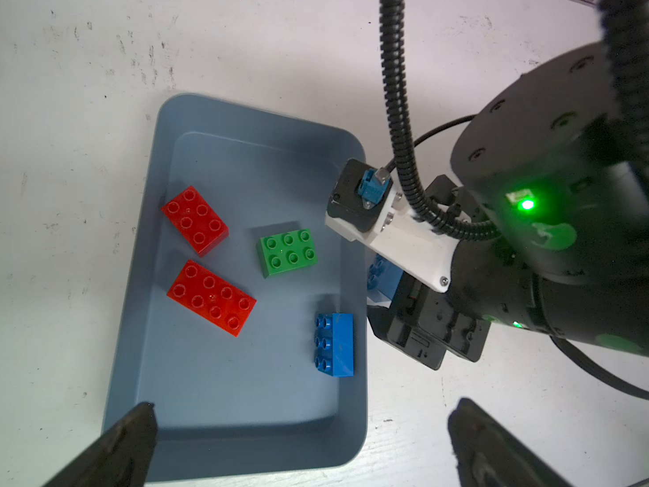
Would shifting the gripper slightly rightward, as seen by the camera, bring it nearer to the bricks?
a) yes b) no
b)
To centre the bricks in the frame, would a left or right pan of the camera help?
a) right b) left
b)
